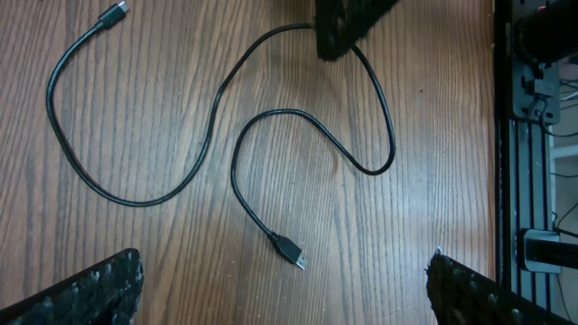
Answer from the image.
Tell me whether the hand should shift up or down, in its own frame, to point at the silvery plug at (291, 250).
down
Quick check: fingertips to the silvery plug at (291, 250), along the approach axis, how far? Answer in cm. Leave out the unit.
14
